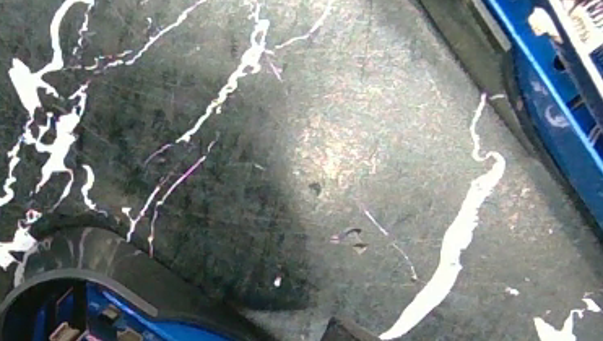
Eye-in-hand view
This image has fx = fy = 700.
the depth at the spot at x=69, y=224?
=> 138 mm.
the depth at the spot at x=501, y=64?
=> 125 mm.
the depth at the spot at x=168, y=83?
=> 132 mm.
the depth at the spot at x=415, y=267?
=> 164 mm.
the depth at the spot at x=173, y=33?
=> 129 mm.
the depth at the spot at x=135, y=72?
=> 130 mm.
